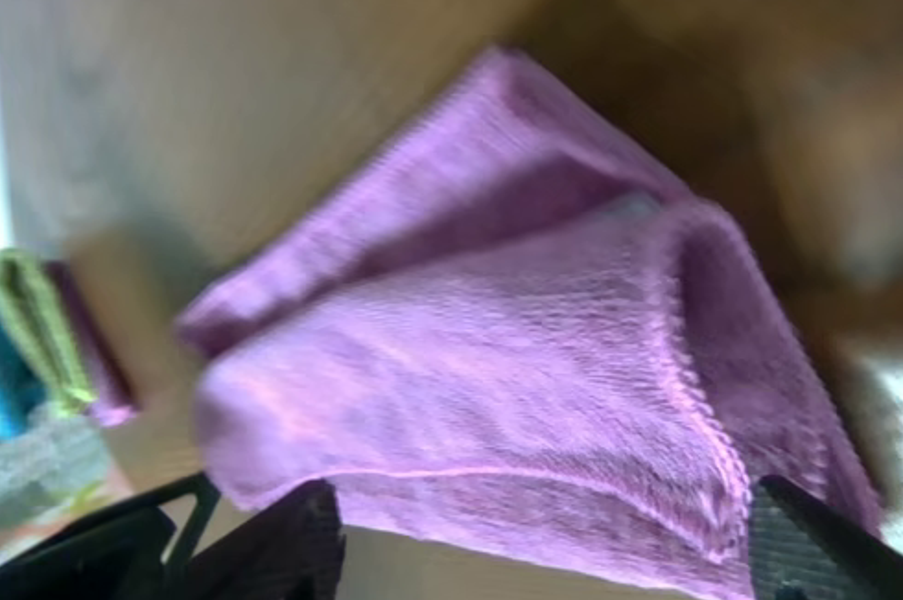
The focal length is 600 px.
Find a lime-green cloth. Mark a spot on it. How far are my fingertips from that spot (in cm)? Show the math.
Where the fingertips would meet: pixel (535, 524), depth ≈ 9.5 cm
Lime-green cloth: pixel (19, 288), depth ≈ 49.4 cm
Ahead = object depth - fingertip depth = 49.4 - 9.5 = 39.9 cm
Right of the fingertips ≈ -43.1 cm
Down from the fingertips ≈ -4.9 cm
Distance = sqrt(ahead^2 + right^2 + down^2) = sqrt(39.9^2 + (-43.1)^2 + (-4.9)^2) = 58.9 cm
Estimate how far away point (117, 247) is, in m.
0.384
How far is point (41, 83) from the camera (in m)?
0.348
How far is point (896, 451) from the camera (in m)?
0.107
